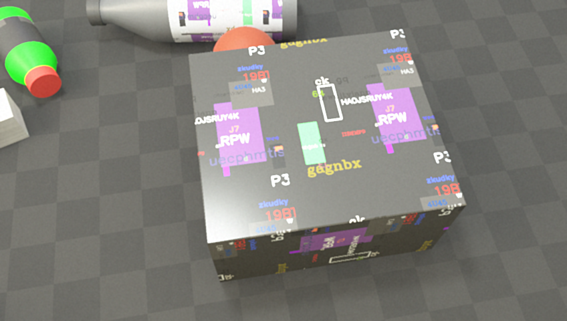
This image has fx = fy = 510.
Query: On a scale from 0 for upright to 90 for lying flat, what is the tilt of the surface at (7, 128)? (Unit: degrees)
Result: 0
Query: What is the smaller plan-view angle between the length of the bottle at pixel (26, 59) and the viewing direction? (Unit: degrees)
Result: 37
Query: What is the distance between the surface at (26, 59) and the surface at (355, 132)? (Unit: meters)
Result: 0.328
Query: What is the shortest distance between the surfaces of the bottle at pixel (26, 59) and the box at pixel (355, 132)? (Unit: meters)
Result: 0.143
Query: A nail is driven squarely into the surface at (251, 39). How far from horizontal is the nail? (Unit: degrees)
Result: 78
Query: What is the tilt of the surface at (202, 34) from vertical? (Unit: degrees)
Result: 6
